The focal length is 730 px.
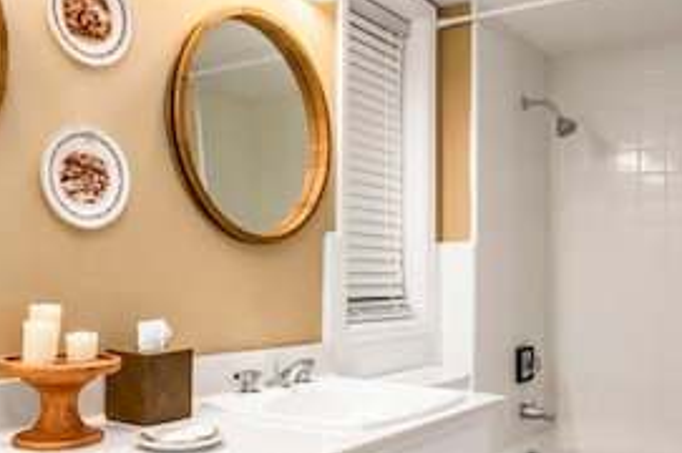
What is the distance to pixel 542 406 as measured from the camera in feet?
11.1

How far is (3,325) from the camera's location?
1.40m

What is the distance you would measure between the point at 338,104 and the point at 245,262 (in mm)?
672

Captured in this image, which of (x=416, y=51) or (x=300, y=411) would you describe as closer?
(x=300, y=411)

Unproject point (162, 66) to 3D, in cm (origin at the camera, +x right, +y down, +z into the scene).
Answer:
(-43, -38, 179)

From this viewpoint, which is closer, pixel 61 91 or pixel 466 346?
pixel 61 91

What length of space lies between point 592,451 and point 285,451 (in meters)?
2.50

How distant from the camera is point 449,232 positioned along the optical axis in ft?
9.54

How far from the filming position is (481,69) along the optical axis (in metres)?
2.99

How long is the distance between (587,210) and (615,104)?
1.68 ft

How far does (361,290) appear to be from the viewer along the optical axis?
8.49 feet

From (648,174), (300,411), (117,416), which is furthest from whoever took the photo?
(648,174)

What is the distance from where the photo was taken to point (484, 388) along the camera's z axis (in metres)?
2.88

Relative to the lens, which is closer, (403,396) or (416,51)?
(403,396)

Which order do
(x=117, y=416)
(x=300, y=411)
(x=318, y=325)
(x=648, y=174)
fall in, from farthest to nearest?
(x=648, y=174)
(x=318, y=325)
(x=300, y=411)
(x=117, y=416)

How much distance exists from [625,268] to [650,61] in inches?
37.9

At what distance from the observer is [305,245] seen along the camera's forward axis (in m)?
2.22

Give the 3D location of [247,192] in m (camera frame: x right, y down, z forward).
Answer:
(-0.26, -0.09, 2.02)

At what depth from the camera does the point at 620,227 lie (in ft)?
11.4

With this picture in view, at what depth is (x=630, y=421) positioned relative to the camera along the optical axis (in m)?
3.34

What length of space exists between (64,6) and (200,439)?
0.93 m

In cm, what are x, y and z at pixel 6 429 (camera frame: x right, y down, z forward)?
(-64, 39, 137)

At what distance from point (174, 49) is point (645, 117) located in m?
2.44
